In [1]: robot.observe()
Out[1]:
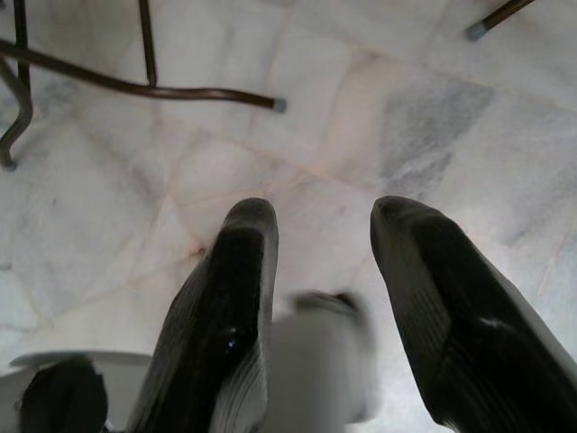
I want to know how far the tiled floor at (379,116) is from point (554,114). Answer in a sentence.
The distance from the tiled floor at (379,116) to point (554,114) is 28.5 cm.

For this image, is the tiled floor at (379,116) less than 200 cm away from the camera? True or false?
True

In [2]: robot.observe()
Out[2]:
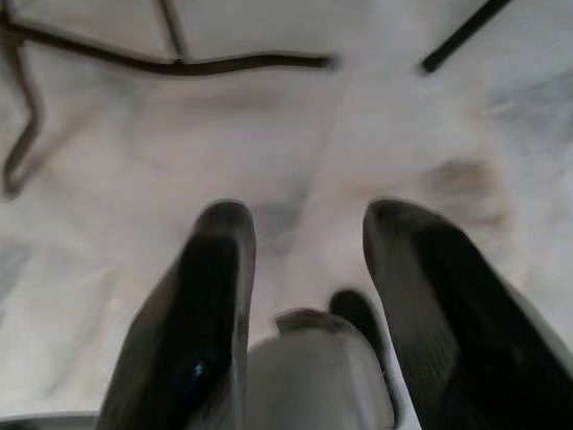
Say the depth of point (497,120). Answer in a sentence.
The camera sees point (497,120) at a depth of 63.9 cm.

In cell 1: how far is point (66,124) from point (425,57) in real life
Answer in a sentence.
Measured point to point, point (425,57) and point (66,124) are 79.7 cm apart.

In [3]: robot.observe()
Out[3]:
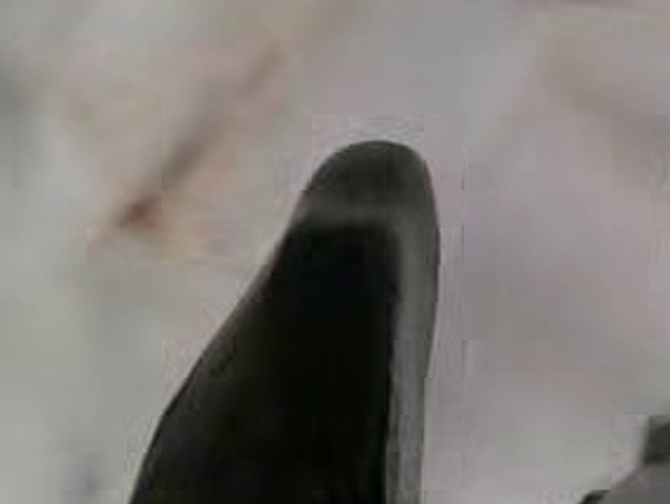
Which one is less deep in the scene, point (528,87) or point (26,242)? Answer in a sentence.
Between point (528,87) and point (26,242), the lens is nearest to point (528,87).

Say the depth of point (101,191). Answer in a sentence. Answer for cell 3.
The distance between the lens and point (101,191) is 82.9 cm.

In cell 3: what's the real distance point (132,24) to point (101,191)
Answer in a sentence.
Taking depth into account, point (132,24) and point (101,191) are 14.4 cm apart.

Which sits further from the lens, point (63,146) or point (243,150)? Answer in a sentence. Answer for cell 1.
Between point (243,150) and point (63,146), the more distant from the lens is point (63,146).

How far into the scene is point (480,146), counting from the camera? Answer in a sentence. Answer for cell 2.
The photo places point (480,146) at a depth of 63.8 cm.

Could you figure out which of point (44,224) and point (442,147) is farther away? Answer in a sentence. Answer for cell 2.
Comparing how far point (44,224) and point (442,147) are from the camera, the farther is point (44,224).

